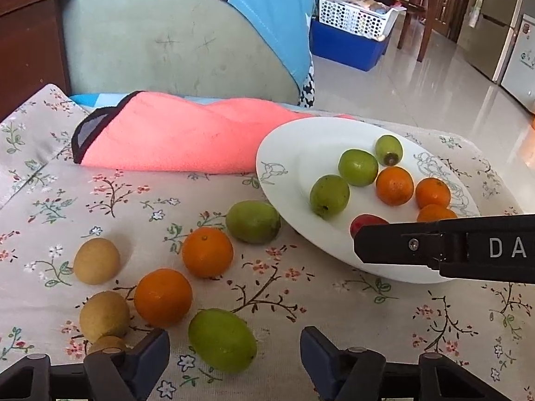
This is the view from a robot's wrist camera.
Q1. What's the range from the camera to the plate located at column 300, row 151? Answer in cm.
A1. Around 29.5 centimeters.

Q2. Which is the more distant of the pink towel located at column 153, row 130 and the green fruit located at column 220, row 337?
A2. The pink towel sits farther back.

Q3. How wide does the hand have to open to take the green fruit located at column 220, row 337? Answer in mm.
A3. Probably around 36 millimeters.

